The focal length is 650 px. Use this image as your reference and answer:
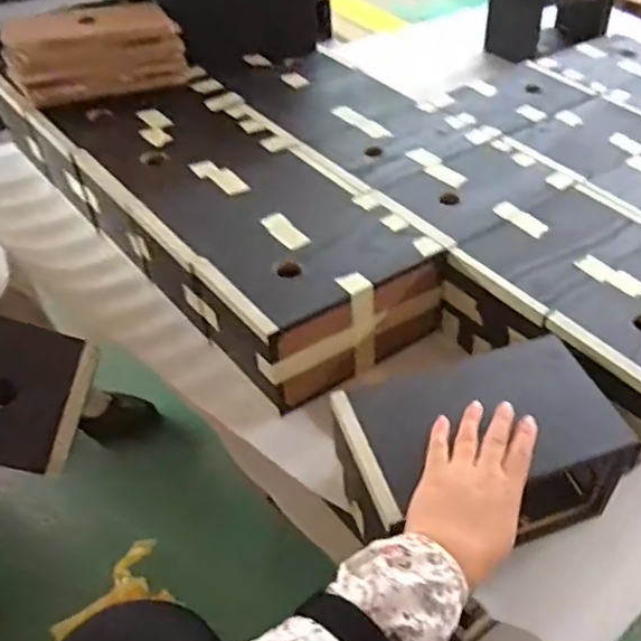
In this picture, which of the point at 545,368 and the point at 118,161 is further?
the point at 118,161

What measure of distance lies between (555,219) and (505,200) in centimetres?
6.2

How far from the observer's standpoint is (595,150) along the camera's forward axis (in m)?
0.824

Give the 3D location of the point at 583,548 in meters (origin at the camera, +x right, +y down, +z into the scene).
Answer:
(0.245, 0.211, 0.549)

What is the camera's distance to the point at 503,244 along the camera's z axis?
68.7cm

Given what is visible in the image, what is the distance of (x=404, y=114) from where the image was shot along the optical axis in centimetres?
91.1

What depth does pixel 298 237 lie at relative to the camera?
0.707 meters

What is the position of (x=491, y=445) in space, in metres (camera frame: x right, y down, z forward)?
(0.129, 0.093, 0.460)

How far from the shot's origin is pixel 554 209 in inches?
28.76

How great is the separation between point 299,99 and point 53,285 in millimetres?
409

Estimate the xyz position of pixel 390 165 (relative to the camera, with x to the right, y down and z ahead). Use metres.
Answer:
(0.093, -0.181, 0.816)

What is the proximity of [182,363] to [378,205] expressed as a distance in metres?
0.278

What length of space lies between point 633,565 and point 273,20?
35.38 inches

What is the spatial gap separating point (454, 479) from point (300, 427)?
0.795 ft

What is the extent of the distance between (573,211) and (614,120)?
23.7 centimetres

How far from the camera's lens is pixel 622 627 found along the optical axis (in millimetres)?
476

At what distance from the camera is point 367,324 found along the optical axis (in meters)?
0.669

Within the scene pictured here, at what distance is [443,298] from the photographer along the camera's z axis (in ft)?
2.346

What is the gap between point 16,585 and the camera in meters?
1.067
